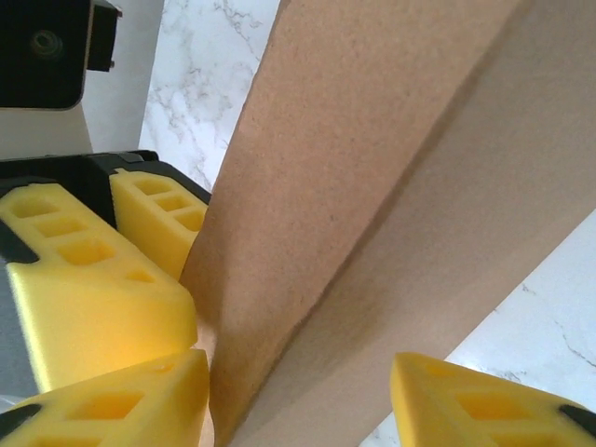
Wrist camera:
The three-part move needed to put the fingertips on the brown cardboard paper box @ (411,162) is 2 cm to the right, 6 cm up and 2 cm back.
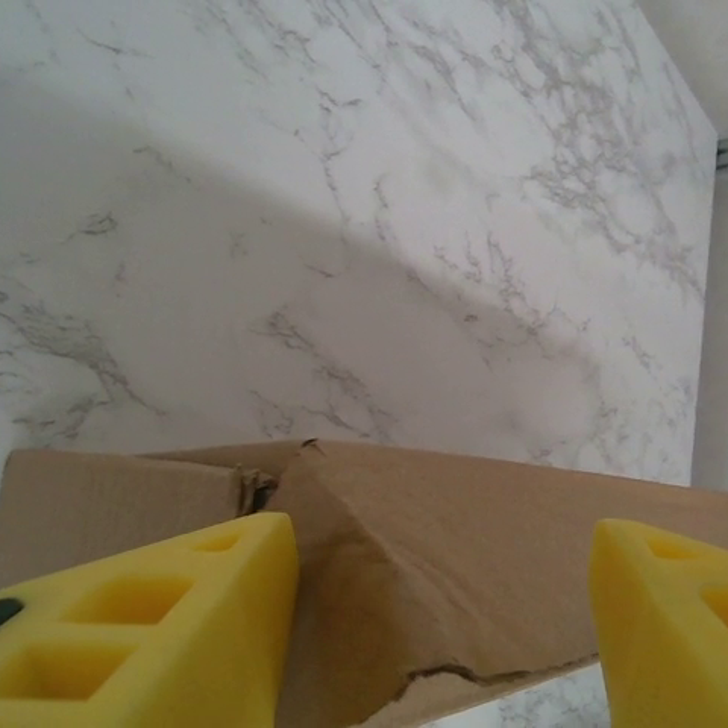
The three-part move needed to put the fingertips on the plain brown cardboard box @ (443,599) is 0 cm to the left, 1 cm down and 0 cm back.
